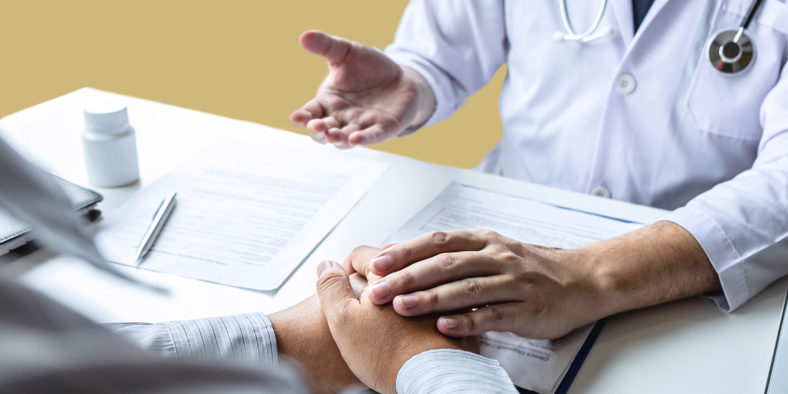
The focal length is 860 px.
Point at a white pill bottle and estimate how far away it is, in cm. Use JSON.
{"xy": [110, 145], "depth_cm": 86.1}
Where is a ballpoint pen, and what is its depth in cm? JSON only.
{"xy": [155, 226], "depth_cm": 80.9}
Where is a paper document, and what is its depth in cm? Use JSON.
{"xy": [240, 213], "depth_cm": 84.4}
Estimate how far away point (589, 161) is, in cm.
101.3
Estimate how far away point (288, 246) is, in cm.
80.1
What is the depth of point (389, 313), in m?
0.67
